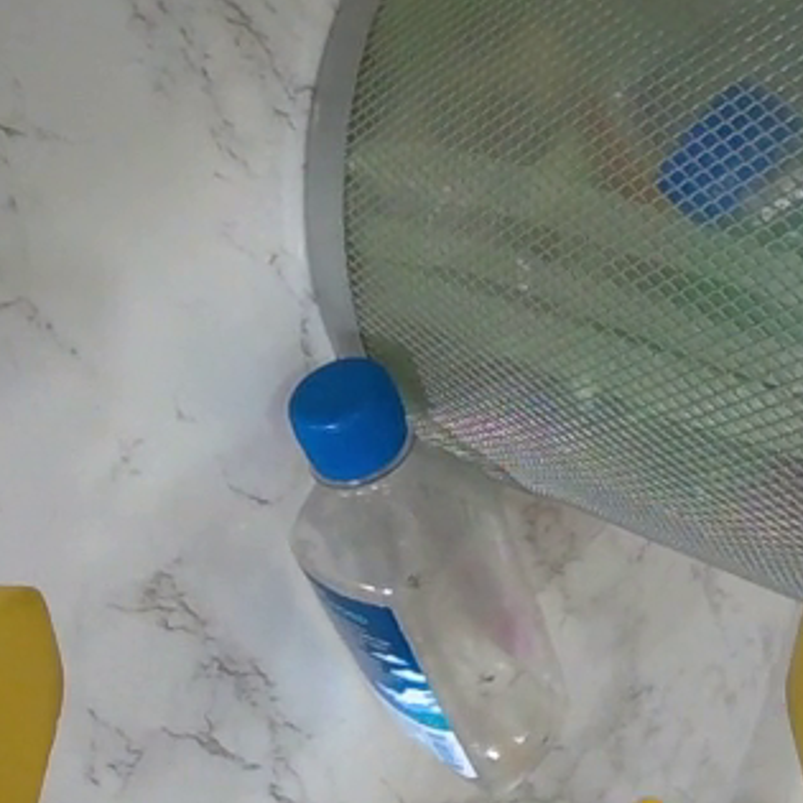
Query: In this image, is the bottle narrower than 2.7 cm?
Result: no
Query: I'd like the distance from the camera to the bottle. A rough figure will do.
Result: ~28 cm
